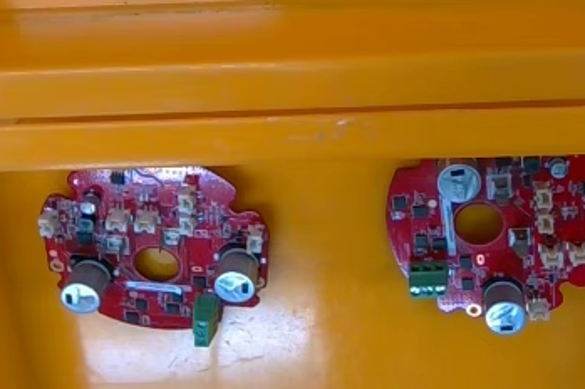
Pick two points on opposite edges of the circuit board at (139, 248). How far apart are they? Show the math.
Physical span ~ 9.2 cm
Edges: (46, 248), (267, 248)
Span in the image = 267 - 46 = 221 px
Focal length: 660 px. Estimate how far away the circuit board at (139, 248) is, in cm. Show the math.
Distance = focal length * physical span / span in the image = 660 * 9.2 / 221 = 27.5 cm
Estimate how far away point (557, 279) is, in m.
0.268
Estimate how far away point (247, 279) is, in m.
0.261
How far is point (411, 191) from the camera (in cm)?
26.7
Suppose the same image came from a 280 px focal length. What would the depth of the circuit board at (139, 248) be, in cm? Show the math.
Distance = focal length * physical span / span in the image = 280 * 9.2 / 221 = 11.7 cm
